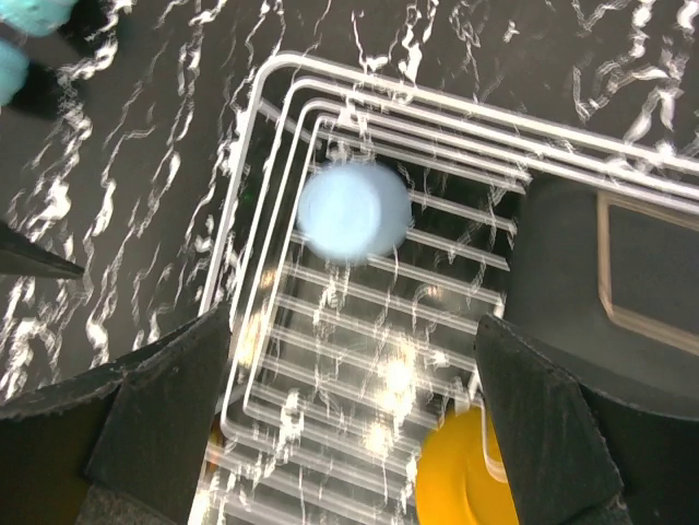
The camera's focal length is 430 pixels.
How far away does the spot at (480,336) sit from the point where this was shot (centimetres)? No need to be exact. 14
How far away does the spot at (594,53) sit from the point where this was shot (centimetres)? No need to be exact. 35
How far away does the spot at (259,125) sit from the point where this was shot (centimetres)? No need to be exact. 39
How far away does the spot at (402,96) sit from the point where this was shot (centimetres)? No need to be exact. 37
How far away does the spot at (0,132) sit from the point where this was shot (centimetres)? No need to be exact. 43
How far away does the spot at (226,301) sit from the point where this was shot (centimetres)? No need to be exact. 41
